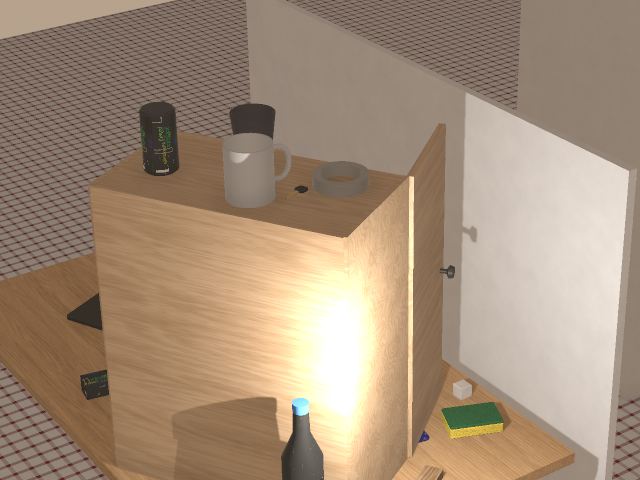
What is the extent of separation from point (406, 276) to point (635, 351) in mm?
1787

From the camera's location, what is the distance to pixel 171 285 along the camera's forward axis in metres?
2.776

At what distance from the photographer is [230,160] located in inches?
103.85

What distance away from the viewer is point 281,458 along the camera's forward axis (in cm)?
274.5

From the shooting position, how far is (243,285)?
2.700 m

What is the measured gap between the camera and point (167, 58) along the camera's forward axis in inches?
281.27

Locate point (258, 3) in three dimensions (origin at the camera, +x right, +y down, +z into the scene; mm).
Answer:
(-152, -586, 3801)

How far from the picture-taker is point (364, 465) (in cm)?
284.0

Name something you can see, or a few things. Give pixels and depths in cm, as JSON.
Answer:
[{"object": "block", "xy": [462, 389], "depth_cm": 322.3}, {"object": "sponge", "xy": [472, 420], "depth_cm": 311.8}]

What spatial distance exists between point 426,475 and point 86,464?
1597 millimetres

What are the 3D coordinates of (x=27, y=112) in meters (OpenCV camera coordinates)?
(-1.258, -0.548, 6.598)

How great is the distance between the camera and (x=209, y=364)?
2.817 meters

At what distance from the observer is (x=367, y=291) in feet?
8.824

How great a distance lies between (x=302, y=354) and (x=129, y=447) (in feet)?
1.637

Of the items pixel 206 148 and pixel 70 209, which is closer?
pixel 206 148

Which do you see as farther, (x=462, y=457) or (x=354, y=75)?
(x=354, y=75)

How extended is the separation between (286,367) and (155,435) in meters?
0.372

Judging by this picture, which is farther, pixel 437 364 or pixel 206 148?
pixel 437 364
